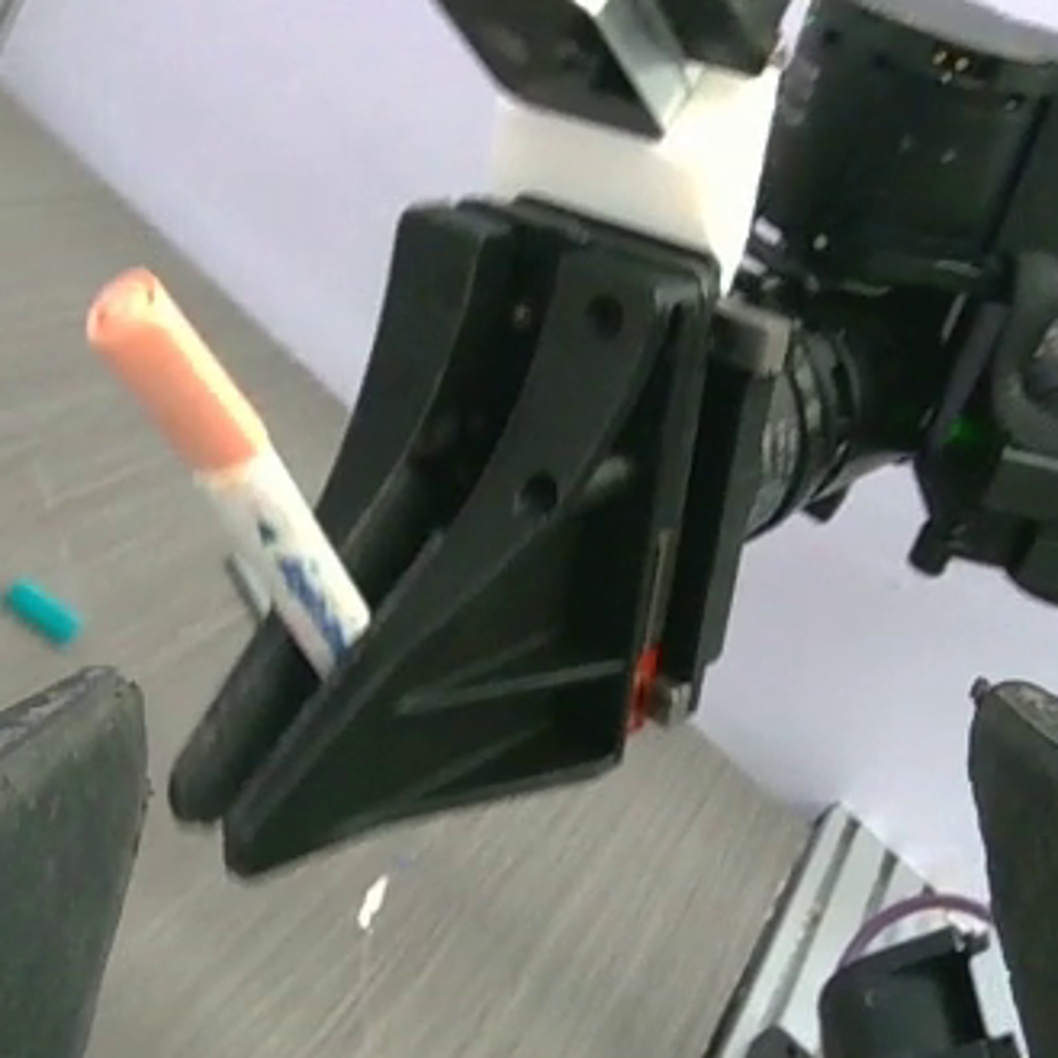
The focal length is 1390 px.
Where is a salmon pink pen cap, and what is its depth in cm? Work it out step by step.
Position in the image: (139, 326)
Endpoints: (107, 289), (243, 469)
Apparent span = sqrt((243 - 107)^2 + (469 - 289)^2) = 226 px
Real span: about 3.1 cm
Distance = focal length * real span / apparent span = 1390 * 3.1 / 226 = 19.1 cm
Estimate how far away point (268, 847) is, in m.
0.23
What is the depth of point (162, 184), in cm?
85.5
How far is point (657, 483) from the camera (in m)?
0.25
